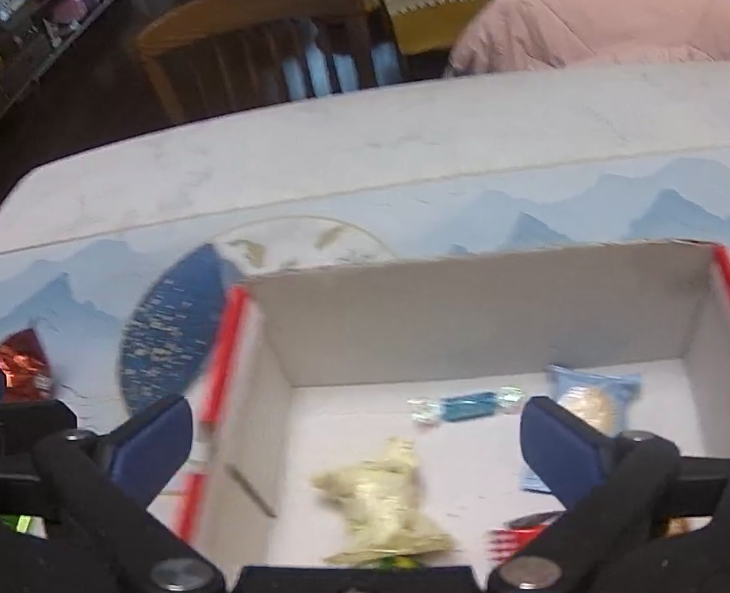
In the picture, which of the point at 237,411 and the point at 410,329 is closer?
the point at 237,411

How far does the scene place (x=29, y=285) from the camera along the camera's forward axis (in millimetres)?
551

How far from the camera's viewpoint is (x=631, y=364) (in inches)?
14.33

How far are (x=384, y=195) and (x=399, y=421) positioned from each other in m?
0.232

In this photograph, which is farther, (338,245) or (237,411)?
(338,245)

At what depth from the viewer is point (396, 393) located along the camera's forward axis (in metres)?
0.390

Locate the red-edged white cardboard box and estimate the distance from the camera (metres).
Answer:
(498,313), 0.340 metres

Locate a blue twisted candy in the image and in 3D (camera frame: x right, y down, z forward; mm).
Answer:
[466, 407], at (64, 71, 370)

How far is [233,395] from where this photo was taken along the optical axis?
30.0cm

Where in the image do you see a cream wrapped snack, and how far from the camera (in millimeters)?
[383,499], 293 millimeters

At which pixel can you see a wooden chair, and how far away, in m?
(252,43), 1.099 m

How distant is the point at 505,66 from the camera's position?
79.9cm

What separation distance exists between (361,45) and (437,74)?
1101 mm

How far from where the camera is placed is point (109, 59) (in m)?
3.025

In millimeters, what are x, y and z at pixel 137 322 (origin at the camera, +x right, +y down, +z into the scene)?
(-196, 24, 486)

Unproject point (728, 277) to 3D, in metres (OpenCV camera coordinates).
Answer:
(0.193, -0.008, 0.271)

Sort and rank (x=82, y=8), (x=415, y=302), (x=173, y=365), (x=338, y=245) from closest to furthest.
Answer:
1. (x=415, y=302)
2. (x=173, y=365)
3. (x=338, y=245)
4. (x=82, y=8)

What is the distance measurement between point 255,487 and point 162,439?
0.221 metres

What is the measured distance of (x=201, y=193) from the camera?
592 millimetres

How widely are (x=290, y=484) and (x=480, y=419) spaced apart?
12.6 cm

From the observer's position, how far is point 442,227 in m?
0.491
